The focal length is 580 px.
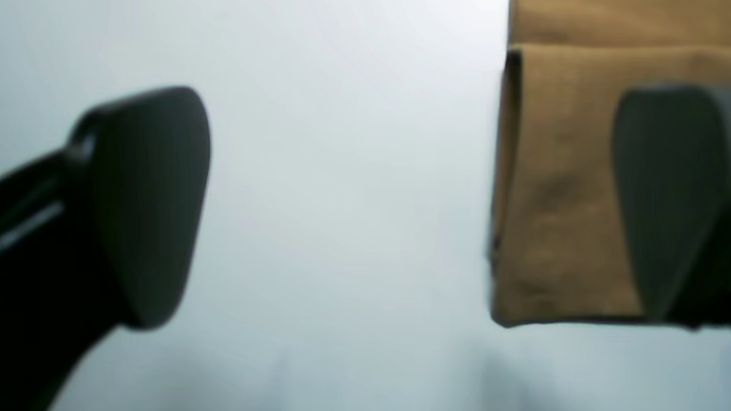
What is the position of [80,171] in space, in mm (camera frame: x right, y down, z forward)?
(-33, -4, 70)

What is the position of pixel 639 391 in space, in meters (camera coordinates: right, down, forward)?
(0.101, 0.069, 0.210)

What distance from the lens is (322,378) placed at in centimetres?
23.7

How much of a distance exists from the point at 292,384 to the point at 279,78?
124 millimetres

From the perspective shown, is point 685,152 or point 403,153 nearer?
point 685,152

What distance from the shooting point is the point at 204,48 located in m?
0.25

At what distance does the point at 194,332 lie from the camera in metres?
0.25

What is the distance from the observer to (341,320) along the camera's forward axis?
235 mm

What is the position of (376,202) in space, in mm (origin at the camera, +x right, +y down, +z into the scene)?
(5, -2, 231)

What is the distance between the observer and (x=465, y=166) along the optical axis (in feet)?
0.73

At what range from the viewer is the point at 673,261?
0.245ft

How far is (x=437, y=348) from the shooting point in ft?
0.74

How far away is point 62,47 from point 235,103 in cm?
8.5

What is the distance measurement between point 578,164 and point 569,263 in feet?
0.12

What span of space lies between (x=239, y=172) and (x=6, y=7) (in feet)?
0.44

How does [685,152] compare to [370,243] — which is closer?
[685,152]

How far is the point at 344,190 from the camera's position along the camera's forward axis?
23.4cm

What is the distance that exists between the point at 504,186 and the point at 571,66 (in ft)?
0.17

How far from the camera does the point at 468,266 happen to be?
8.80 inches

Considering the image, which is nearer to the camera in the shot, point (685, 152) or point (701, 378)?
point (685, 152)
